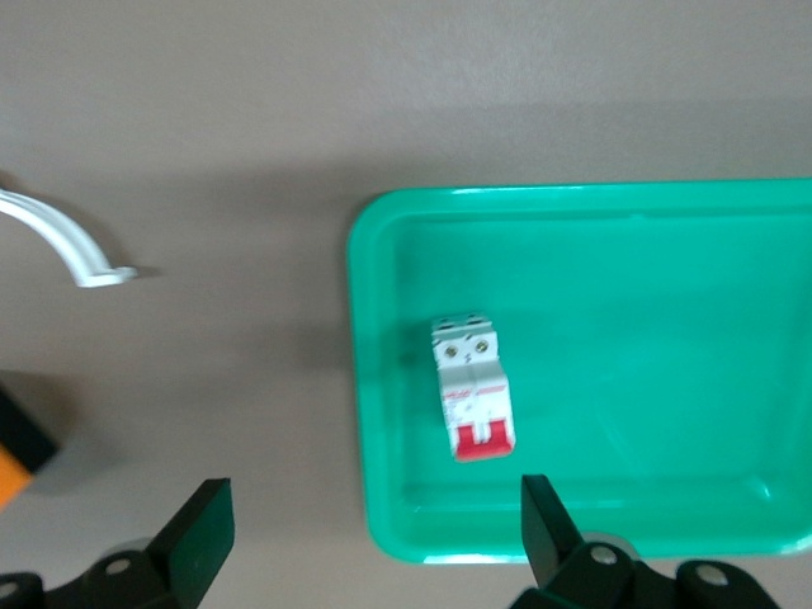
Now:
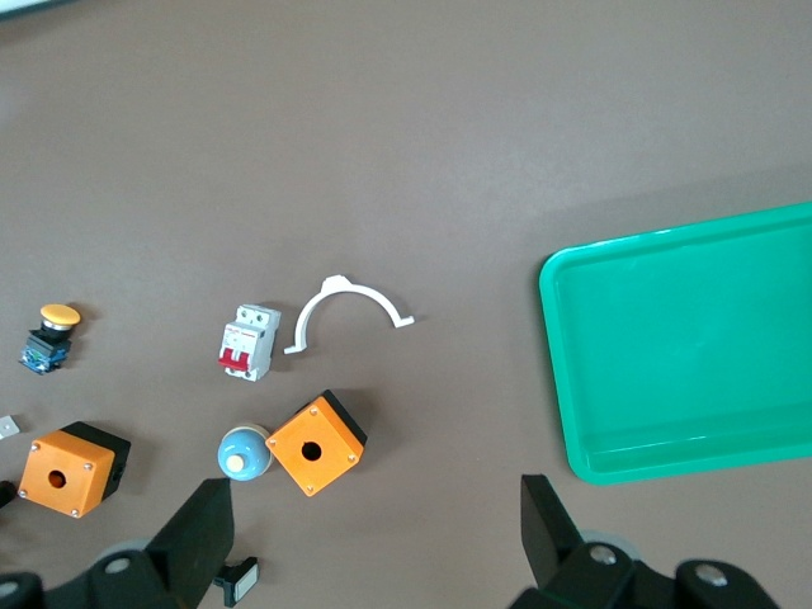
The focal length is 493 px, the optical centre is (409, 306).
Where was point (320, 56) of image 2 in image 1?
out of view
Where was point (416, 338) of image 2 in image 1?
[136, 304]
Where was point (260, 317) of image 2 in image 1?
out of view
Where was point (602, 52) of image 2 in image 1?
out of view
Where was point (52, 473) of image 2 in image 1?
out of view
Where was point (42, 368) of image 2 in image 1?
out of view
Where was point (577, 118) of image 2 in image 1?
out of view
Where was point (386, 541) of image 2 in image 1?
hidden
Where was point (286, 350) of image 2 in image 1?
out of view
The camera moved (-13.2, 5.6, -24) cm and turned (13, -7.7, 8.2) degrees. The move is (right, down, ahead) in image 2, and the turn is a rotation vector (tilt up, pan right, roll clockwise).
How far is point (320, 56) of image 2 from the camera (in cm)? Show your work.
Same point in image 1: out of view, so can't triangulate
Depth ≈ 53.3 cm
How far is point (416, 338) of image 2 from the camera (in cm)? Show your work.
Same point in image 1: (136, 304)
Lens distortion: small
With the camera's turn undone = (136, 304) rotated by (-13, 7.7, -8.2) degrees = (220, 448)
Parallax in x = 220 - 416 = -196 px
Pixels from centre = 220 - 409 = -189 px
Depth = (focal length * move right - pixels from centre * move ahead) / parallax = (493 * (-13.2) - (-189) * (-24)) / (-196) = (-6507.6 - 4536) / (-196) = -11043.6 / (-196) = 56.3 cm
